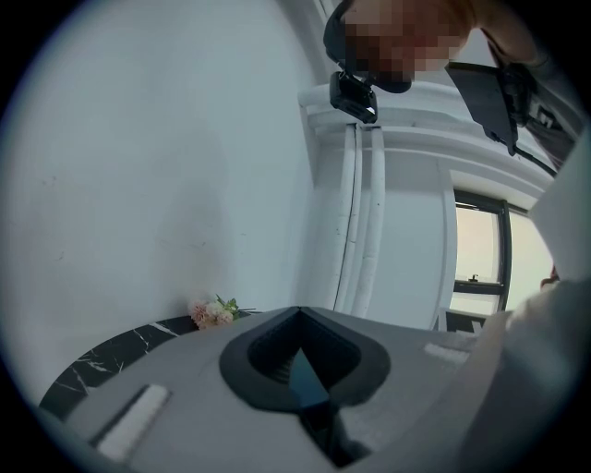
How far from the camera would you say the spot at pixel 235,115 is? [meters] Answer in a sentence. Its depth is about 0.364 m.
What's the distance to the spot at pixel 357,237 from the camera position? [meters] Tell me briefly. Approximately 0.787 m.
Under 0.67 m from the camera, the spot at pixel 251,164? True or false? True
